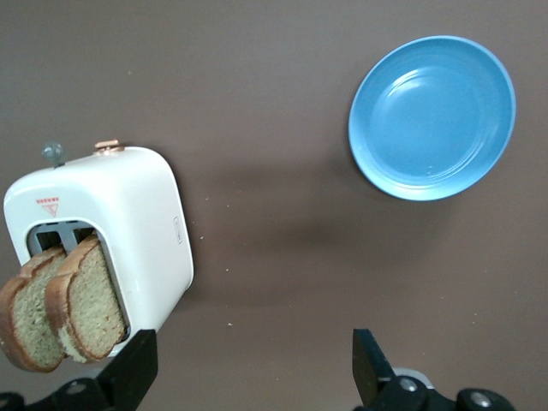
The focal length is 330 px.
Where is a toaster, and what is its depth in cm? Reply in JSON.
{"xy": [118, 193], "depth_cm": 34.0}
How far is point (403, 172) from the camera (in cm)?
44.7
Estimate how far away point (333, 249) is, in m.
0.497
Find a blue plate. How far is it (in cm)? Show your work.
Location: (432, 111)
Endpoints: (377, 63), (487, 172)
Apparent size = √((487 - 377)² + (172 - 63)²) = 155 px
Physical size ≈ 19.8 cm
Depth = focal length × physical size / apparent size = 330 × 19.8 / 155 = 42.2 cm
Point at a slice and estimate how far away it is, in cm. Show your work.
Location: (29, 342)
Endpoints: (32, 370), (33, 257)
Apparent size = √((33 - 32)² + (370 - 257)²) = 113 px
Physical size ≈ 10.5 cm
Depth = focal length × physical size / apparent size = 330 × 10.5 / 113 = 30.7 cm
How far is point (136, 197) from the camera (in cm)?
36.5
